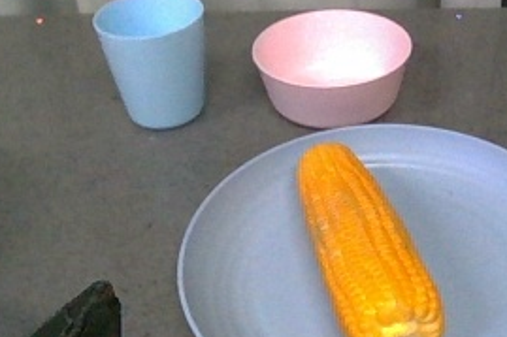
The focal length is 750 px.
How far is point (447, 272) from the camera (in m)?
0.42
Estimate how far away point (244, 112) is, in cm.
57.4
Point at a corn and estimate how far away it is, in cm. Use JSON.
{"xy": [385, 292], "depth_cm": 35.0}
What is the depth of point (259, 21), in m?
0.71
